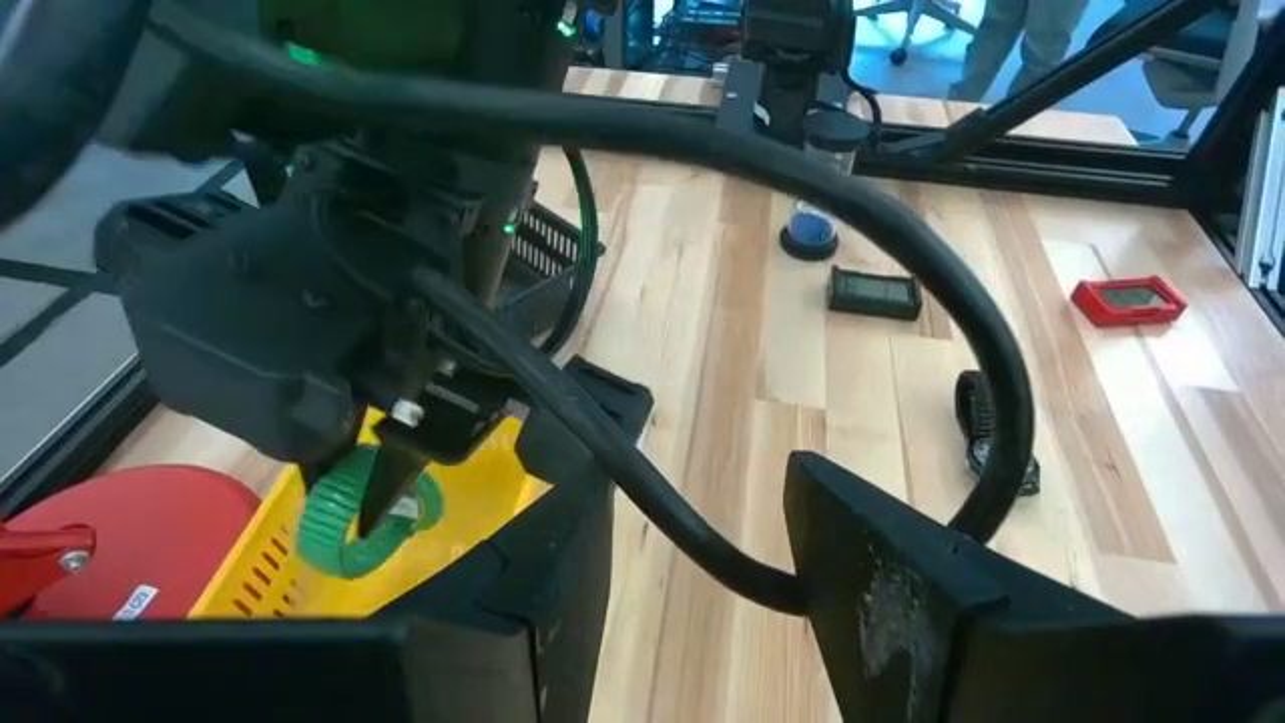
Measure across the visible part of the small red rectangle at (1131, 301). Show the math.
Physical span ~ 6.9 cm
Endpoints: (1077, 306), (1181, 297)
Span in pixels = sqrt((1181 - 1077)**2 + (306 - 297)**2) = 104 px
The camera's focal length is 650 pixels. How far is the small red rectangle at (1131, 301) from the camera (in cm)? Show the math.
Depth = focal length * physical span / span in pixels = 650 * 6.9 / 104 = 43.1 cm
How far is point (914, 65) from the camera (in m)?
2.760
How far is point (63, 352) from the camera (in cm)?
161.5
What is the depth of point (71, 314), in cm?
171.9
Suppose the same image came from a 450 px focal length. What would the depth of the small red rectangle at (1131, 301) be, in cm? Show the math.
Depth = focal length * physical span / span in pixels = 450 * 6.9 / 104 = 29.9 cm
